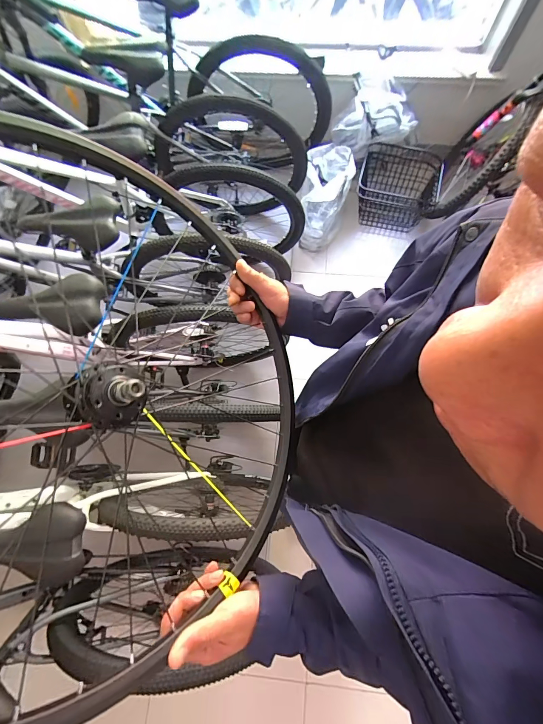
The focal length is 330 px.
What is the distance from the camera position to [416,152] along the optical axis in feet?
4.896

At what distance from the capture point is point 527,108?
3.804 feet

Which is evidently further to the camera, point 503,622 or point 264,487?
point 264,487

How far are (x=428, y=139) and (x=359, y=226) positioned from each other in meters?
0.465

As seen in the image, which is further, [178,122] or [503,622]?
[178,122]

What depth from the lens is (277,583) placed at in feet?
1.357

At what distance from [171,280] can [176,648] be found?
1140 mm

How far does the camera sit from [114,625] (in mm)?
888

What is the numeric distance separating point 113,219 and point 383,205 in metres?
1.262

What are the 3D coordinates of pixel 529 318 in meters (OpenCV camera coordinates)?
(0.054, -0.009, 0.069)

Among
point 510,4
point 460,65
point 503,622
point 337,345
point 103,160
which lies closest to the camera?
point 503,622

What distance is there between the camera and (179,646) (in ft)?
1.104

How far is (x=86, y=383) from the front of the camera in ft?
1.040

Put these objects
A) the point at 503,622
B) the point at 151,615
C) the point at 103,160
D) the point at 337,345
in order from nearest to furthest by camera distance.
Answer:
the point at 503,622 < the point at 103,160 < the point at 337,345 < the point at 151,615

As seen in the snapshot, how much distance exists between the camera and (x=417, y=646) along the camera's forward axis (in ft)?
0.642

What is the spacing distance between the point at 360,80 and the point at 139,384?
160.8 cm

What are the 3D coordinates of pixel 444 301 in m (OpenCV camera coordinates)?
(0.143, -0.050, 0.272)

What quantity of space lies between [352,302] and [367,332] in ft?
0.403

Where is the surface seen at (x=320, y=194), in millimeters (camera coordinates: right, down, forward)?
(216, -729, 1435)

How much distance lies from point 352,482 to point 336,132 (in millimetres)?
1627

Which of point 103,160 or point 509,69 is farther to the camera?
point 509,69

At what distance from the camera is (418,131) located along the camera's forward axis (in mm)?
1479

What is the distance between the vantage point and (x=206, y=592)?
39.6 cm
